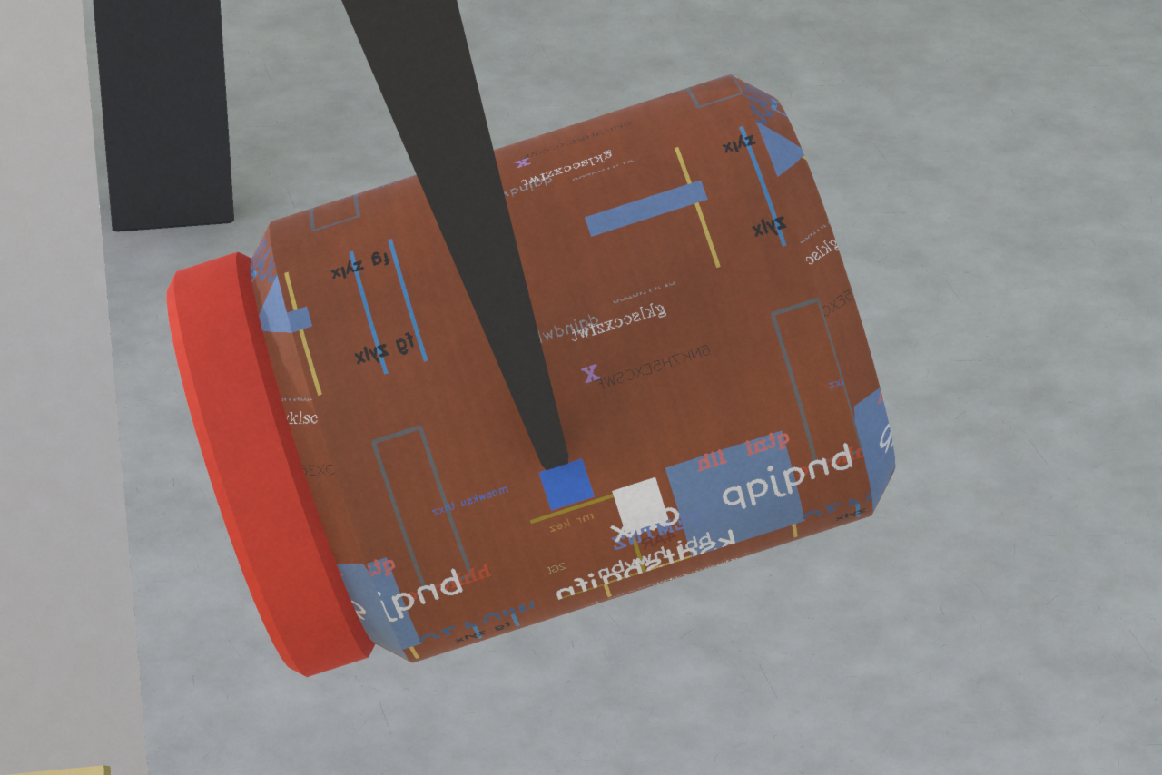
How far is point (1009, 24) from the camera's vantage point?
373.9 centimetres

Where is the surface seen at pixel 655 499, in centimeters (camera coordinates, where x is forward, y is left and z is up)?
(56.3, -1.2, -1.8)

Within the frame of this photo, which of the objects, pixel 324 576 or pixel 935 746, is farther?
pixel 935 746

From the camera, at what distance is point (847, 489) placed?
0.572m

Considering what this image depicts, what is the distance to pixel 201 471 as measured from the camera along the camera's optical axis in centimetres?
293.7

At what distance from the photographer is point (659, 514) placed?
0.565m

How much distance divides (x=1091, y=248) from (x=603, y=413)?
2773mm

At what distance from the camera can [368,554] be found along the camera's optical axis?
0.559 m

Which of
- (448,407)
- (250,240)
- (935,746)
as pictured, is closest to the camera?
(448,407)

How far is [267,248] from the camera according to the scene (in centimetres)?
57.6

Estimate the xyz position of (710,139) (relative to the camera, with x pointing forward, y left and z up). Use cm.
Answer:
(56.6, -2.1, 4.1)

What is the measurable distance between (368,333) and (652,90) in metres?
3.057

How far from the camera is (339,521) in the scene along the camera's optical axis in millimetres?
558

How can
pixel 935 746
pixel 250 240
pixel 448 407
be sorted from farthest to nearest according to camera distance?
pixel 250 240 > pixel 935 746 > pixel 448 407

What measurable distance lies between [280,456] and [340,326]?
23 millimetres

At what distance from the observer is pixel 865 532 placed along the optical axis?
9.336 ft

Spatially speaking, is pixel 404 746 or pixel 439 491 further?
pixel 404 746

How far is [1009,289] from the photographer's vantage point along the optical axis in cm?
321.0

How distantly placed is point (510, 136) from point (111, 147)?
43.9cm

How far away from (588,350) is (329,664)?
7.5 cm

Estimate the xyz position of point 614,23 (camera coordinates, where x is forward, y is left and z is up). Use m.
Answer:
(3.748, -0.036, 0.397)

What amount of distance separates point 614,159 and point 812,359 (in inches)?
1.88

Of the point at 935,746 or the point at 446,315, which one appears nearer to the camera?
the point at 446,315
